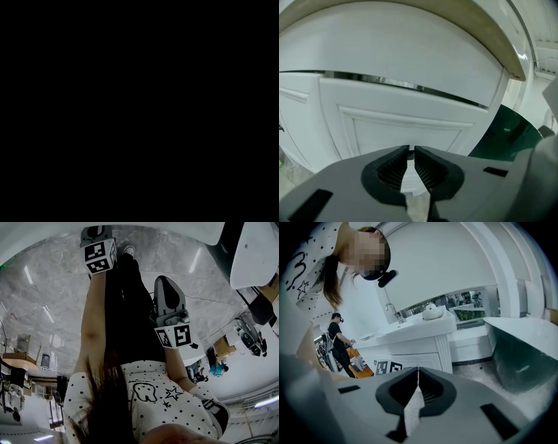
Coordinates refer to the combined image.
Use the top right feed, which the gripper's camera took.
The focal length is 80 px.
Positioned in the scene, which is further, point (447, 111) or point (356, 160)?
point (447, 111)

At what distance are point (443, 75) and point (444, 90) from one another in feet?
0.068

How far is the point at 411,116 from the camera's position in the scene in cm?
11.6

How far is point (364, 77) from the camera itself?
0.291ft

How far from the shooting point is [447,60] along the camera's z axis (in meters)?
0.100

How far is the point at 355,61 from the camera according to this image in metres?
0.075

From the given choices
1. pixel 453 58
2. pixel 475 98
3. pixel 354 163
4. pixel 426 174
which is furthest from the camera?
pixel 475 98

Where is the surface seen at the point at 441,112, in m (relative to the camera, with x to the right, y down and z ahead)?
(0.036, 0.002, 0.123)

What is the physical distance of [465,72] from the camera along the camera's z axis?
110mm

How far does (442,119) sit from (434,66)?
0.082 meters

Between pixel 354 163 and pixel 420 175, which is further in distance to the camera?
pixel 420 175

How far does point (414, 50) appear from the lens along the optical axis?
87mm

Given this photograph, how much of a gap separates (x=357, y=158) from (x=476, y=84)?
197mm

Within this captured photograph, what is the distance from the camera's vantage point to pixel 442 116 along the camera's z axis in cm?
12.6

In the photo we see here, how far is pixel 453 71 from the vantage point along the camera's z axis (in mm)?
107

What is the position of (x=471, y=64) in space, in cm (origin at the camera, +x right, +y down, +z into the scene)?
(8.9, -7.6, 10.8)

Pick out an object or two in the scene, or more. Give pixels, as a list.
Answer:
- drawer (397,126)
- tabletop (501,52)

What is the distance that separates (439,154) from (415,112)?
2.50 inches
